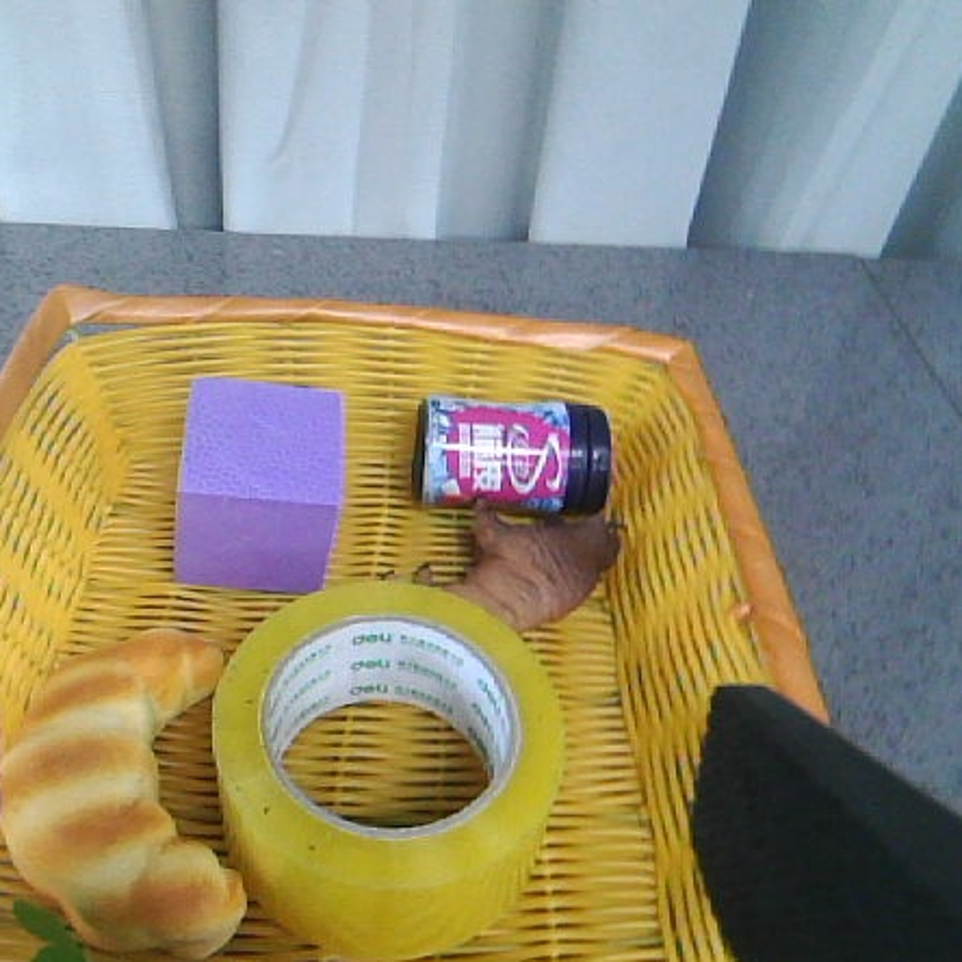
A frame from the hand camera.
> Compare the tape at (371,893) with the yellow basket at (40,564): which one is closer to the camera?
A: the tape
B: the yellow basket
A
> will need to grip the tape at (371,893), how wide is it
A: 26 millimeters
B: 105 millimeters
C: 52 millimeters
D: 210 millimeters
B
